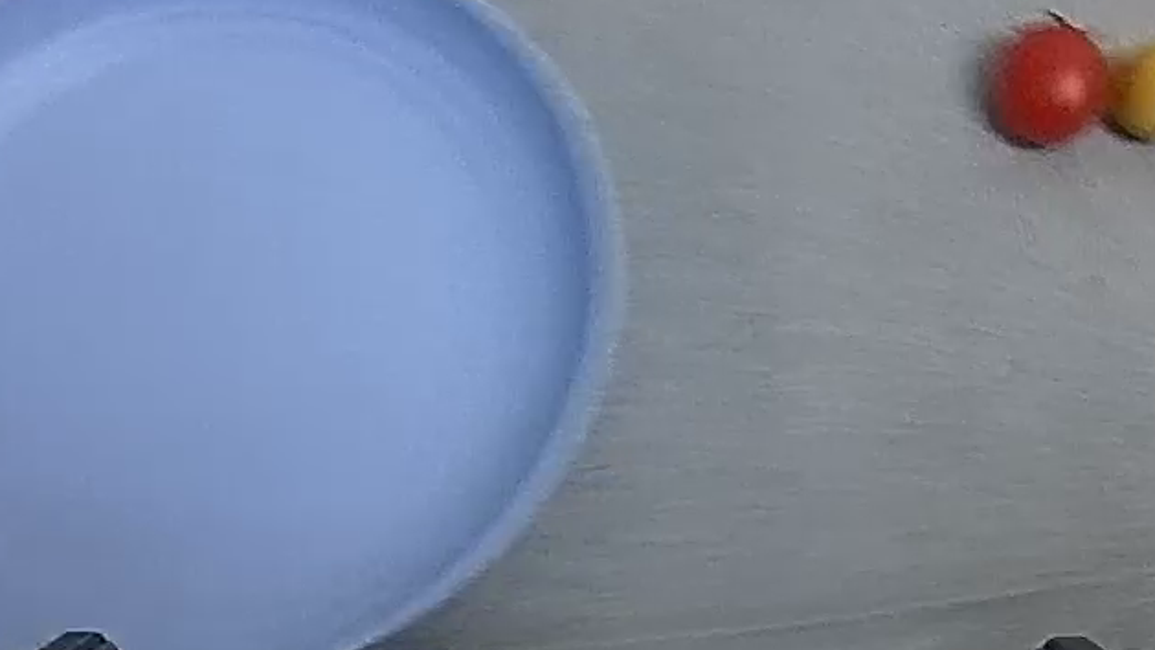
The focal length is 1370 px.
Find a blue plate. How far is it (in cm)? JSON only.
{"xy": [201, 305], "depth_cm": 31.3}
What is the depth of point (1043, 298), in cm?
32.9
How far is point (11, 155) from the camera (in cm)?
32.3
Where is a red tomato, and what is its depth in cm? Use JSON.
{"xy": [1047, 81], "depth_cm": 33.8}
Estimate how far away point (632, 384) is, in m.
0.32
